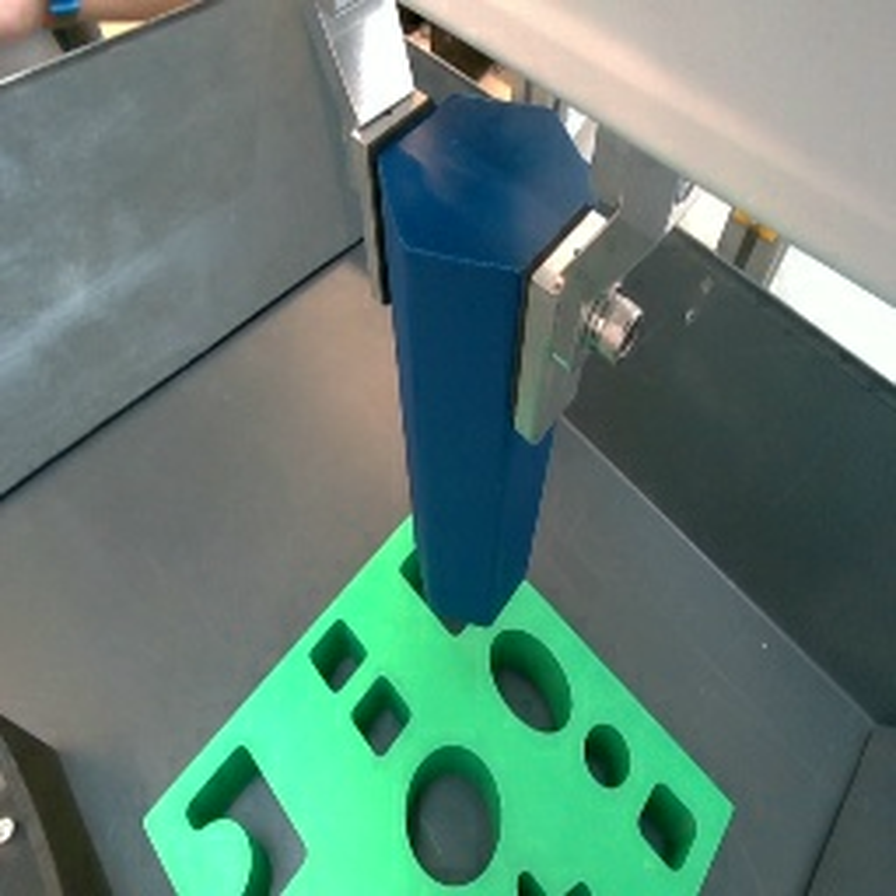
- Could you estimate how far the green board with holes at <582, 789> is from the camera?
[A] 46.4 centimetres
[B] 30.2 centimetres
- [B] 30.2 centimetres
